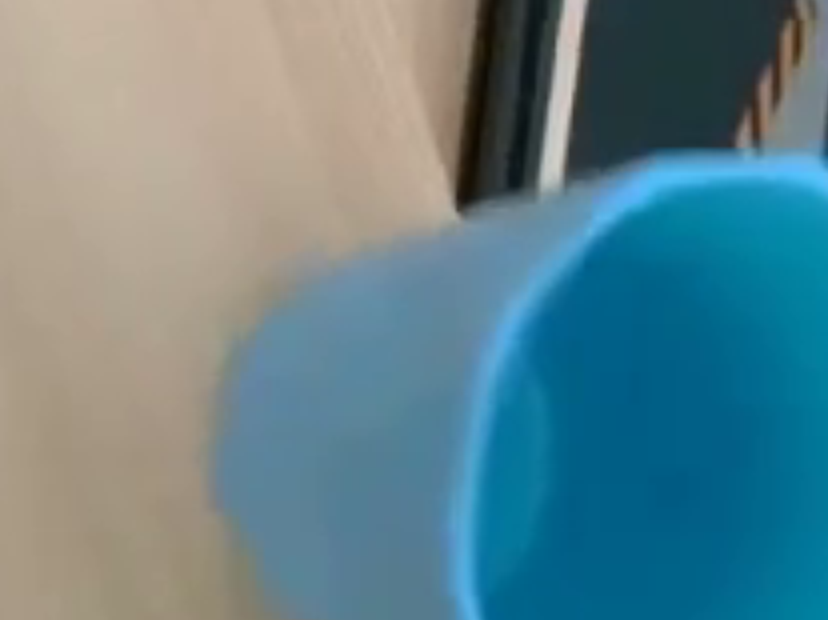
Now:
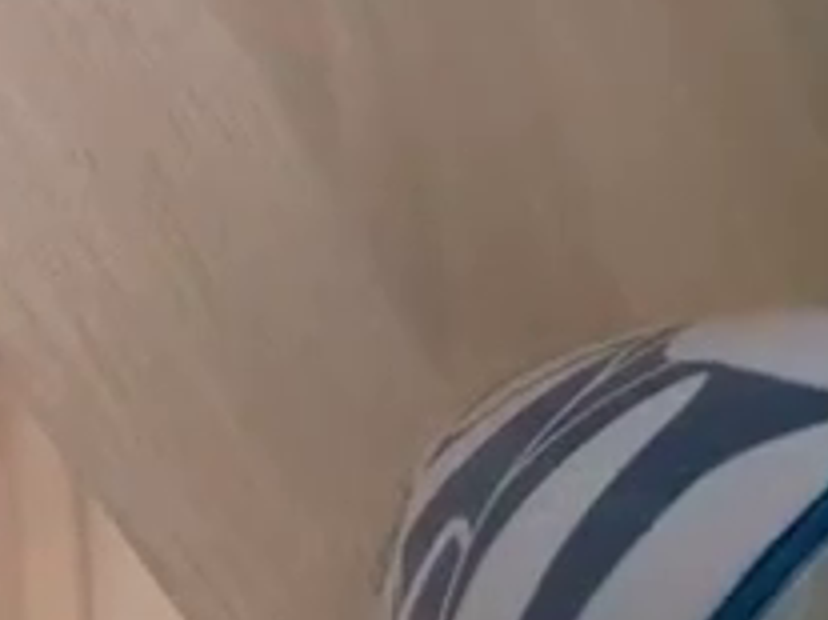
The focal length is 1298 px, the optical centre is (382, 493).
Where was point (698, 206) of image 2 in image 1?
out of view
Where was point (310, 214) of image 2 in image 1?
out of view
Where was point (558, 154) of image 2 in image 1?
out of view
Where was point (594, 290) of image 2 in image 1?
out of view
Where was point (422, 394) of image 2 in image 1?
out of view
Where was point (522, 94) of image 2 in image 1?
out of view
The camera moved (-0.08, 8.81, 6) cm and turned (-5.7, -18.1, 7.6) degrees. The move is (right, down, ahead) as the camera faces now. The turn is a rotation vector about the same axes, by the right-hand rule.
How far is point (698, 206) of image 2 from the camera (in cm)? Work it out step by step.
Match in image 1: out of view, so can't triangulate
Estimated depth ≈ 19.0 cm
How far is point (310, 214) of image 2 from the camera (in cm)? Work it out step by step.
Match in image 1: out of view, so can't triangulate
Estimated depth ≈ 17.8 cm
